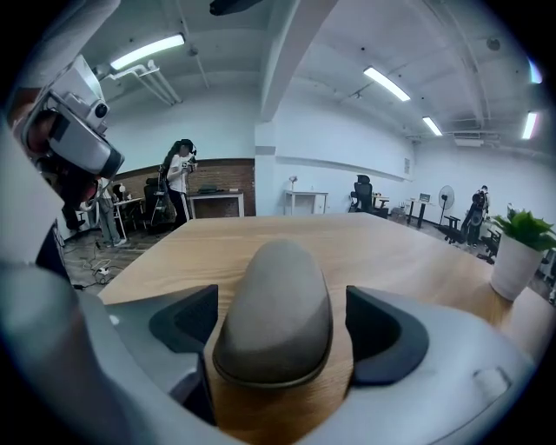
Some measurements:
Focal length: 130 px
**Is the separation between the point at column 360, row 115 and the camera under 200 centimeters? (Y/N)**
N

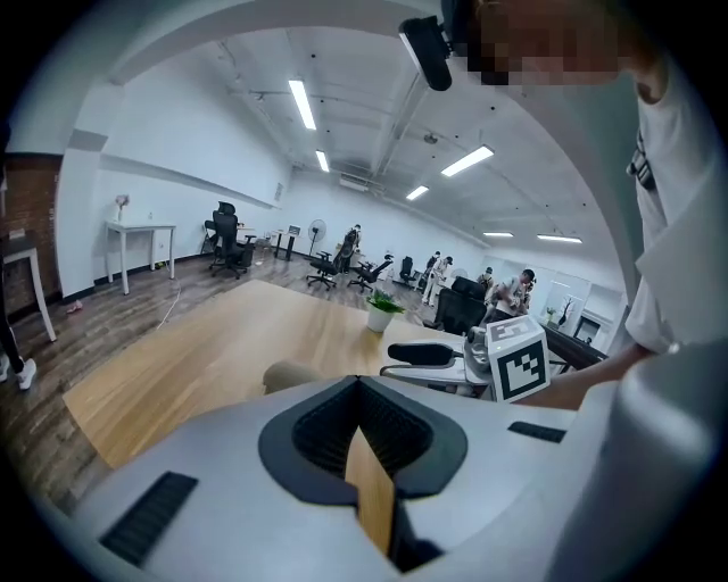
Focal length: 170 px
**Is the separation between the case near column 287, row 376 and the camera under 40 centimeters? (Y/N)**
Y

